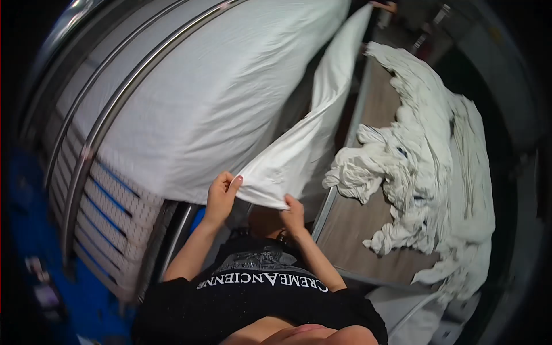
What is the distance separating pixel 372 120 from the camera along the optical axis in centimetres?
102.0

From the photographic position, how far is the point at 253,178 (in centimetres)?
41.0

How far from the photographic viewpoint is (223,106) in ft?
1.714

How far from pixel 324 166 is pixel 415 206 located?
884mm

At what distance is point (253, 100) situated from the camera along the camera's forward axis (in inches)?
26.53

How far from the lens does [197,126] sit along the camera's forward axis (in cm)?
46.0

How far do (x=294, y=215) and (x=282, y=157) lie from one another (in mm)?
163

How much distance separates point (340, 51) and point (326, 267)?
3.698 ft

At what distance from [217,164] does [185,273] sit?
1.381 ft

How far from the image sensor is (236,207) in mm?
1376

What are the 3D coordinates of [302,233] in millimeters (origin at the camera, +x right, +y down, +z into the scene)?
(64, 155, 476)

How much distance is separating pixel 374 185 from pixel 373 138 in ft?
0.925

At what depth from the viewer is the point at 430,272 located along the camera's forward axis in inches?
32.04

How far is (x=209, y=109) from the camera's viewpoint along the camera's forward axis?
476 millimetres

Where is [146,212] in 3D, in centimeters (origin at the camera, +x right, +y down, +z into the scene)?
(-38.1, 10.0, 39.6)

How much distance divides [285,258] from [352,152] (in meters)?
0.690

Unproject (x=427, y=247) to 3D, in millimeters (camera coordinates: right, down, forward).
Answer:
(1041, 490, 838)

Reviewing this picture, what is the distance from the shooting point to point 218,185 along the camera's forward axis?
359mm
